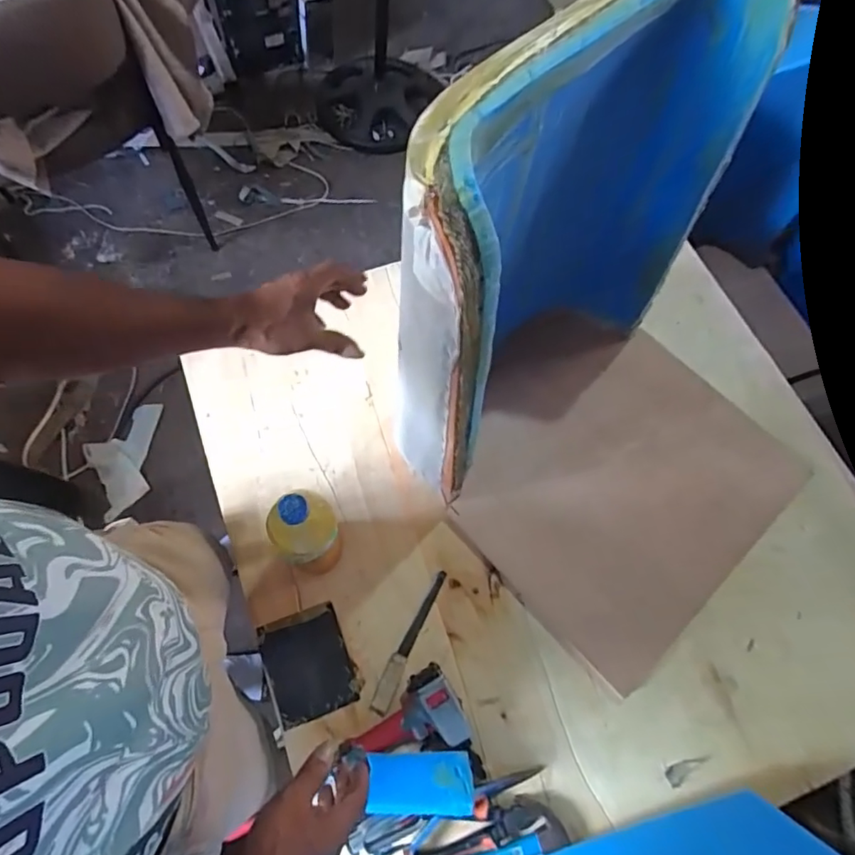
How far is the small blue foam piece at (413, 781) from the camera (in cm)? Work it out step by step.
Edge pixels: (368, 786), (474, 786)
True span ≈ 13.2 cm
Span in the image = 474 - 368 = 106 px
Focal length ≈ 520 px
Distance from the camera = focal length × true span / span in the image = 520 × 13.2 / 106 = 64.8 cm
